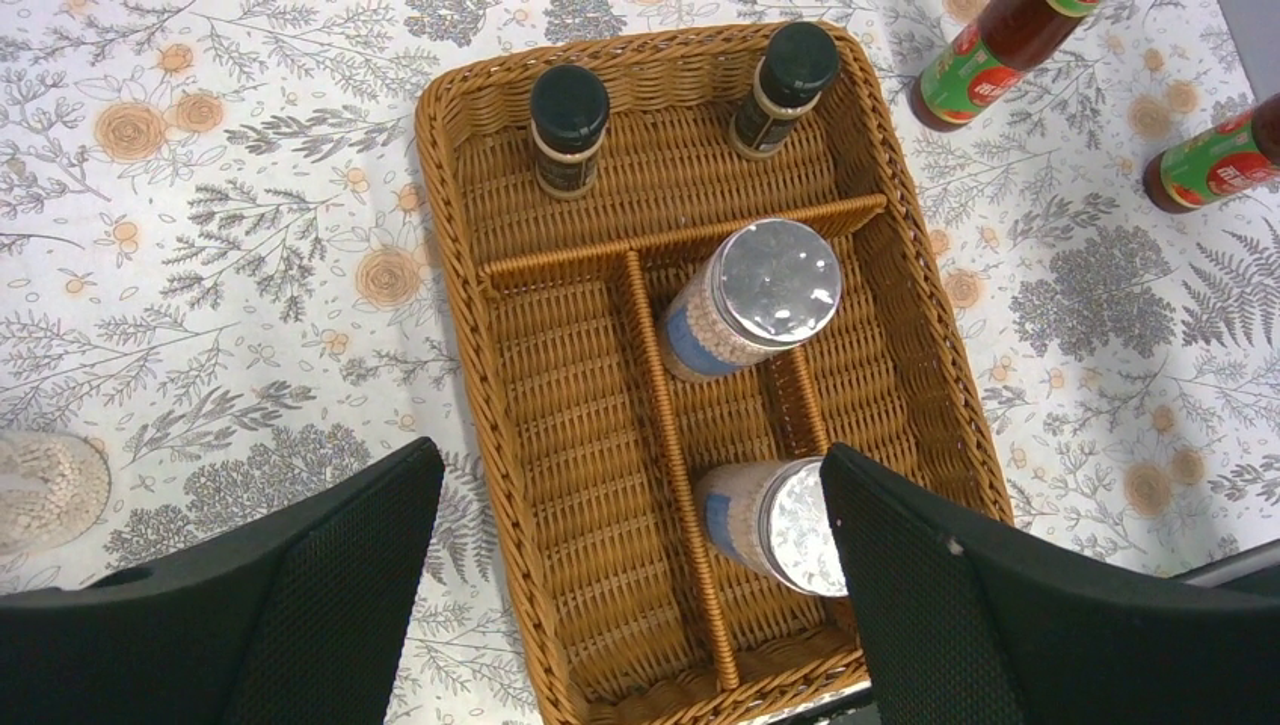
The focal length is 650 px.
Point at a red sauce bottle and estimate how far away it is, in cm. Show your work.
Location: (1224, 162)
Edge pixels: (1206, 131), (1236, 192)
Apparent span = √((1236 − 1206)² + (192 − 131)²) = 68 px
Physical span ≈ 4.9 cm
Distance from the camera = focal length × physical span ÷ apparent span = 650 × 4.9 ÷ 68 = 46.8 cm
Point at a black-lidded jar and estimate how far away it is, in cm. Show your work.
Location: (797, 68)
Edge pixels: (756, 73), (807, 111)
Apparent span = √((807 − 756)² + (111 − 73)²) = 64 px
Physical span ≈ 3.7 cm
Distance from the camera = focal length × physical span ÷ apparent span = 650 × 3.7 ÷ 64 = 37.6 cm
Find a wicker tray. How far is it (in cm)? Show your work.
Location: (669, 641)
Edge pixels: (476, 419), (952, 318)
Apparent span = √((952 − 476)² + (419 − 318)²) = 487 px
Physical span ≈ 29.4 cm
Distance from the camera = focal length × physical span ÷ apparent span = 650 × 29.4 ÷ 487 = 39.2 cm
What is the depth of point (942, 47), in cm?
50.9
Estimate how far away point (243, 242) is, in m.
0.404
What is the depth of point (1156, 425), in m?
0.488
